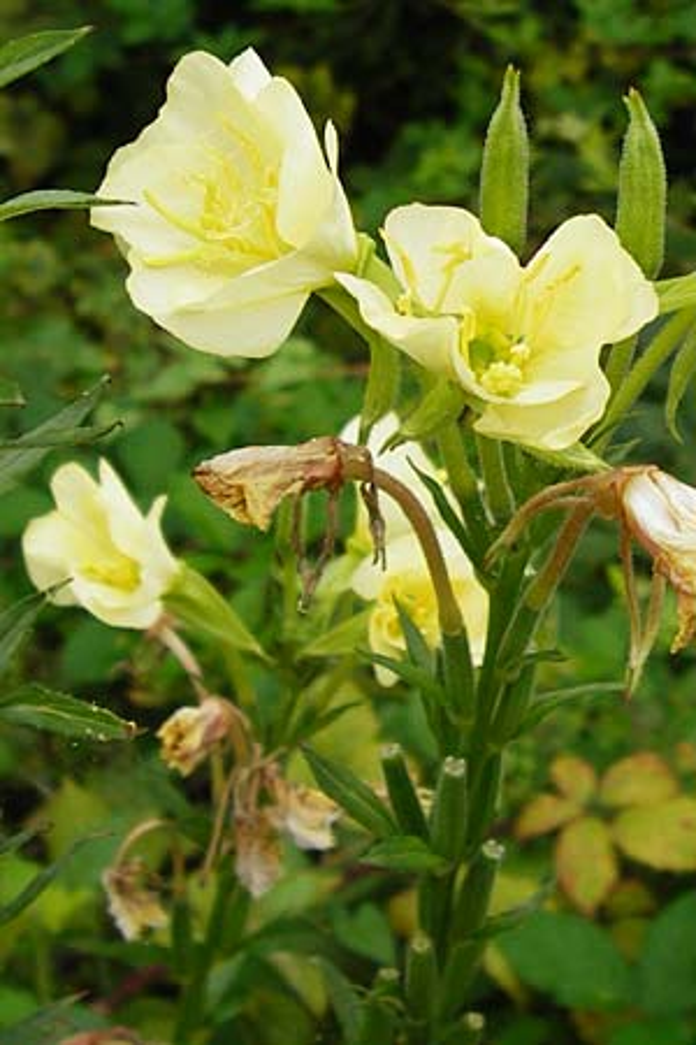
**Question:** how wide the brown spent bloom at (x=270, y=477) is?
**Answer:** 0.6 inches

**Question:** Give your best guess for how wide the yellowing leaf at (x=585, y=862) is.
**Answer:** 0.6 inches

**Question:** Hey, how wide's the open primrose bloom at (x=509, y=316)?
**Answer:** 2.0 inches

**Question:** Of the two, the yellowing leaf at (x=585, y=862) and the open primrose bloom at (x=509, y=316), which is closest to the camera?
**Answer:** the open primrose bloom

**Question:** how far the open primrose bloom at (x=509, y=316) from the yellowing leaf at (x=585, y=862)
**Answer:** 11.6 inches

